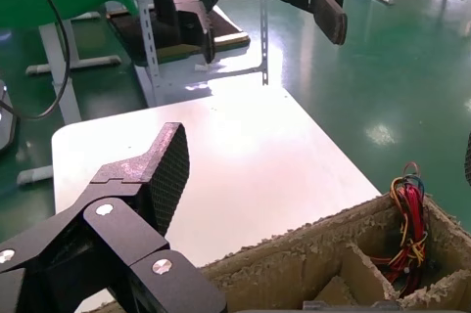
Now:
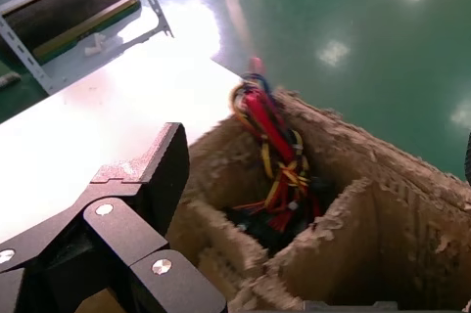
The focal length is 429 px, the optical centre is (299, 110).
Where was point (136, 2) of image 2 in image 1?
[247, 40]
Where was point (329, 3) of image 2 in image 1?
[403, 93]
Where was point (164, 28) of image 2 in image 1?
[263, 71]
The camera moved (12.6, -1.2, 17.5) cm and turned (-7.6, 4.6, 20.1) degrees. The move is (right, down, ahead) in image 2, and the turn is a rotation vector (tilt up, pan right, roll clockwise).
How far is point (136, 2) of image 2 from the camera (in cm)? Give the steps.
Match in image 1: (247, 40)
Lens distortion: small
With the camera's turn undone = (247, 40) rotated by (7.6, -4.6, -20.1) degrees = (178, 9)
Shift in x = 178 − 136 = 42 px
Pixels from centre = 178 − 299 = -121 px
Depth = (focal length × move right − pixels from centre × move ahead) / shift = (429 × 12.6 − (-121) × 17.5) / 42 = (5405.4 − (-2117.5)) / 42 = 7522.9 / 42 = 179.1 cm
